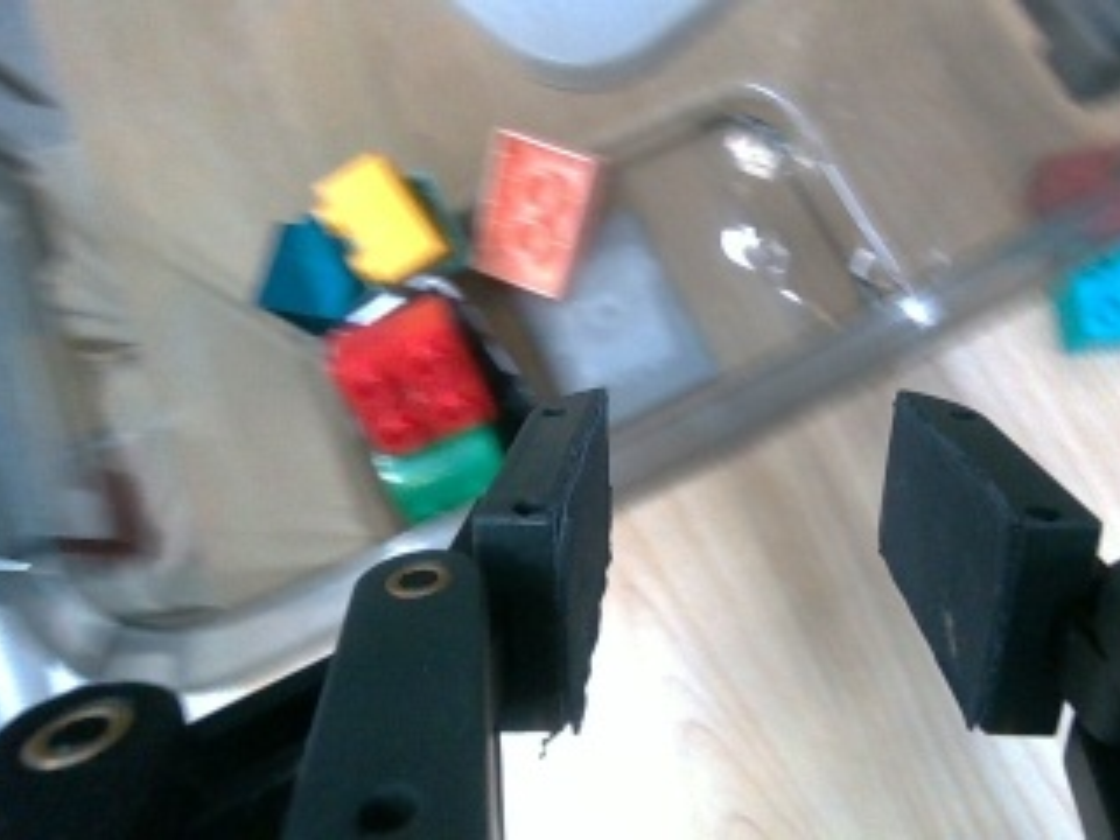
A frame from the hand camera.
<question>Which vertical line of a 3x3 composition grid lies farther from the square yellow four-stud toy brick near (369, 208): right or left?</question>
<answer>Right</answer>
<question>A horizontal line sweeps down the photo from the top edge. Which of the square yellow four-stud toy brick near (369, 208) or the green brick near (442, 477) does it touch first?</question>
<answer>The square yellow four-stud toy brick</answer>
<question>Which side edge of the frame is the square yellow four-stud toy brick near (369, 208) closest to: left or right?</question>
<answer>Left</answer>
